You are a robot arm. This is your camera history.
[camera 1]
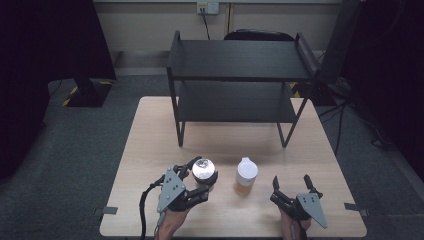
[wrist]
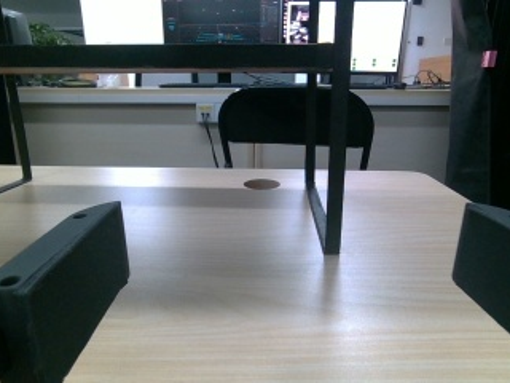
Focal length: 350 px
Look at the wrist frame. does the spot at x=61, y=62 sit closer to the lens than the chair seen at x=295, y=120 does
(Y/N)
Y
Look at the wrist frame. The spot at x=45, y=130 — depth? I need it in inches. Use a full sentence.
Measured from the camera, the spot at x=45, y=130 is 63.2 inches away.
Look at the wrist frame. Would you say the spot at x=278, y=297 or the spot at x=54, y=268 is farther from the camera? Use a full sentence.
Of the spot at x=278, y=297 and the spot at x=54, y=268, the one with the larger depth is the spot at x=278, y=297.
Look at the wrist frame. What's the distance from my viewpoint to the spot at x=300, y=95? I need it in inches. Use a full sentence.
Looking through the camera, the spot at x=300, y=95 is about 35.1 inches away.
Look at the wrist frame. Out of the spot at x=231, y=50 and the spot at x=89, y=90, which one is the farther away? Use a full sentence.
Between the spot at x=89, y=90 and the spot at x=231, y=50, the one that lies farther from the camera is the spot at x=89, y=90.
